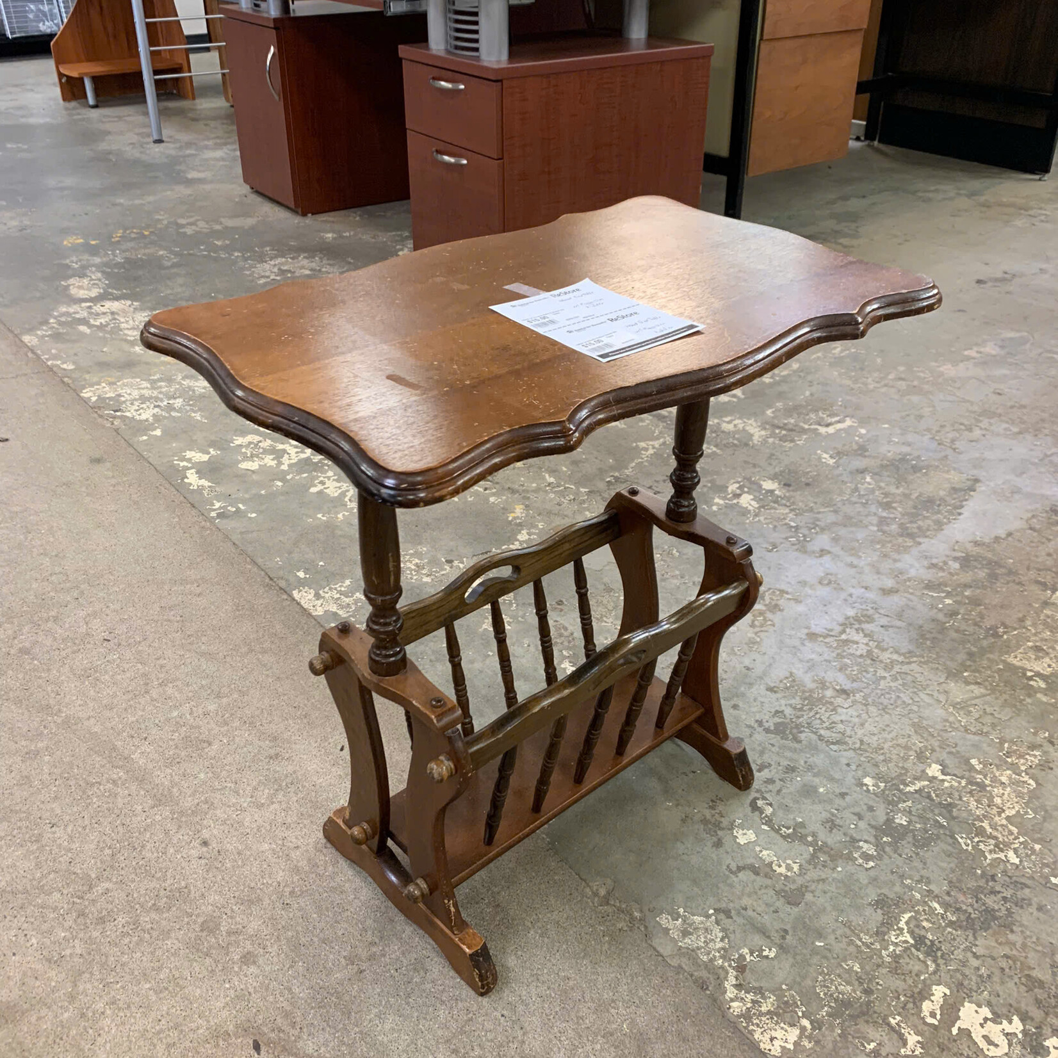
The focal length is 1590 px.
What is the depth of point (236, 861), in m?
1.676
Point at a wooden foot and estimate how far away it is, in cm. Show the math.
Location: (417, 913)
Edge pixels: (328, 818), (495, 985)
Apparent size = √((495 − 328)² + (985 − 818)²) = 236 px
Physical size ≈ 23.5 cm
Distance from the camera = focal length × physical size / apparent size = 1590 × 23.5 / 236 = 158.3 cm
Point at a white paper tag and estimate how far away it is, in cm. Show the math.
Location: (595, 319)
Edge pixels: (490, 307), (697, 330)
Apparent size = √((697 − 490)² + (330 − 307)²) = 208 px
Physical size ≈ 19.6 cm
Distance from the camera = focal length × physical size / apparent size = 1590 × 19.6 / 208 = 149.8 cm
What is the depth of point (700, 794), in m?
1.771
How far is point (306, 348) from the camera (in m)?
1.435
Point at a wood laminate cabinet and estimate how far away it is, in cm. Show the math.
Location: (550, 131)
Edge pixels: (408, 159), (705, 102)
Apparent size = √((705 − 408)² + (159 − 102)²) = 302 px
Physical size ≈ 57.3 cm
Distance from the camera = focal length × physical size / apparent size = 1590 × 57.3 / 302 = 301.7 cm
